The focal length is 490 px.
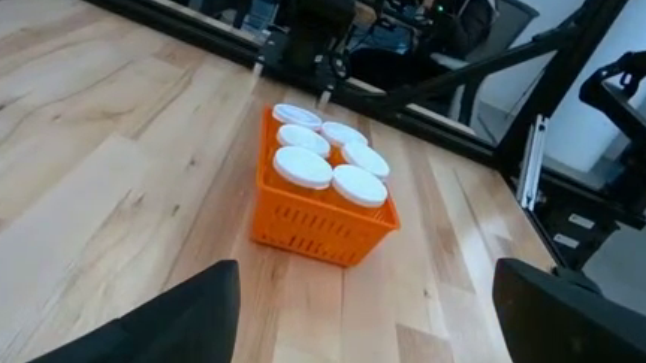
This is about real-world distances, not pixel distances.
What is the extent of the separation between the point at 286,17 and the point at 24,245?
570 mm

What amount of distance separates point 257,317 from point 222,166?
18.4cm

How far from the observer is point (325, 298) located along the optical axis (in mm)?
353

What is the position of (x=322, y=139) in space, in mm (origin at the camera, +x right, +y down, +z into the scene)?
(-1, -35, 412)

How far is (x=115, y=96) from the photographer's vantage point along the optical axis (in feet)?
1.593

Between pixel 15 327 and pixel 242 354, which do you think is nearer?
pixel 15 327

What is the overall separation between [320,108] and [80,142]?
1.215 ft

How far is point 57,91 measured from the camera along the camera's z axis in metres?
0.449

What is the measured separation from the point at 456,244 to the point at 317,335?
9.55 inches

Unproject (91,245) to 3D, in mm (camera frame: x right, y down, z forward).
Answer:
(-147, 41, 306)

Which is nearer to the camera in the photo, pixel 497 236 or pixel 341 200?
pixel 341 200

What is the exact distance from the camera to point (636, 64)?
905 millimetres

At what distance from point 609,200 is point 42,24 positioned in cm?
89.8

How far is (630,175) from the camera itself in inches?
32.51

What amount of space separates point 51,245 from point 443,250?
0.346 metres

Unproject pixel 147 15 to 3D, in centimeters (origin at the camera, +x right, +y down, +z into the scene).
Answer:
(-25.3, -23.8, 70.4)

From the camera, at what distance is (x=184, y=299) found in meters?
0.083

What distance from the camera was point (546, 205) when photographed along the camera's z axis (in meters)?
0.820

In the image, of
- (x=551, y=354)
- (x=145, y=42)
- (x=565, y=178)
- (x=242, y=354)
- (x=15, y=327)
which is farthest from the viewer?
(x=565, y=178)

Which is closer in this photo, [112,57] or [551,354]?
[551,354]

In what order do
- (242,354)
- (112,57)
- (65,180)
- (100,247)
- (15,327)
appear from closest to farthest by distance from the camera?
(15,327) < (242,354) < (100,247) < (65,180) < (112,57)

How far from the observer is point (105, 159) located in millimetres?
391

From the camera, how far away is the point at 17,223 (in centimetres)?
29.7
